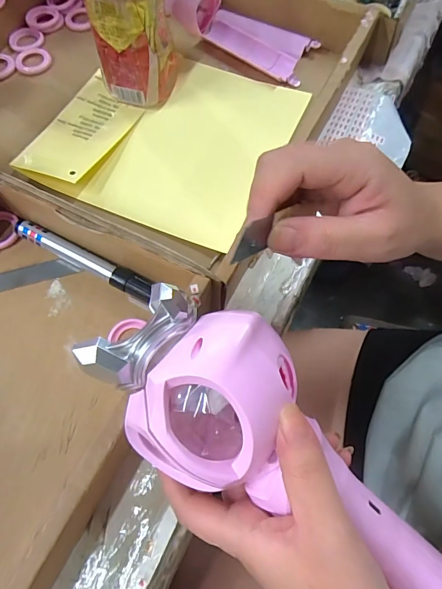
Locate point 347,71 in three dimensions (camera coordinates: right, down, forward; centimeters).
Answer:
(11.6, -20.5, 35.5)

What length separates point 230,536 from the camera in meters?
0.19

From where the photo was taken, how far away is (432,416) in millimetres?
319

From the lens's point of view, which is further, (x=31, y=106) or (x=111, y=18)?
(x=31, y=106)

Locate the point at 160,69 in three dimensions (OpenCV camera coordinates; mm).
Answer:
(-56, -210, 361)

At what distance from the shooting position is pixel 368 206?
0.631 ft

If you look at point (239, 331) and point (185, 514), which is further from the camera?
point (185, 514)

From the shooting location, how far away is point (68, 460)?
0.867 ft

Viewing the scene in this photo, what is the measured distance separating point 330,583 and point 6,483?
216 mm

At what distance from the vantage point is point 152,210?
0.34m

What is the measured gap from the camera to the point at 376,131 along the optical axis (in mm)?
398

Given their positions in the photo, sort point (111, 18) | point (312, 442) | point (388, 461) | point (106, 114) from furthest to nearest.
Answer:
point (106, 114) > point (388, 461) > point (111, 18) > point (312, 442)

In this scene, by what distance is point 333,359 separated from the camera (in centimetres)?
42.4

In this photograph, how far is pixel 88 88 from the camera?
15.63 inches

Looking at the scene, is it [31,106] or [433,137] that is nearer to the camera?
[31,106]

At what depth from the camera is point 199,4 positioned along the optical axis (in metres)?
0.38

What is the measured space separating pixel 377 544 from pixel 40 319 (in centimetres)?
27.0

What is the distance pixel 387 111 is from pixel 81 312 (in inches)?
14.48

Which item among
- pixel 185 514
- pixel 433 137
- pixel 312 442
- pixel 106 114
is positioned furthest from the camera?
pixel 433 137

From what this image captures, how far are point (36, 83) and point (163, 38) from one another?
14.7cm

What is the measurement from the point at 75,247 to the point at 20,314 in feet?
0.23

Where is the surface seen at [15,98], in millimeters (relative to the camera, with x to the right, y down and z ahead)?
(-210, -201, 397)

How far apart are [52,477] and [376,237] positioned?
25.2cm
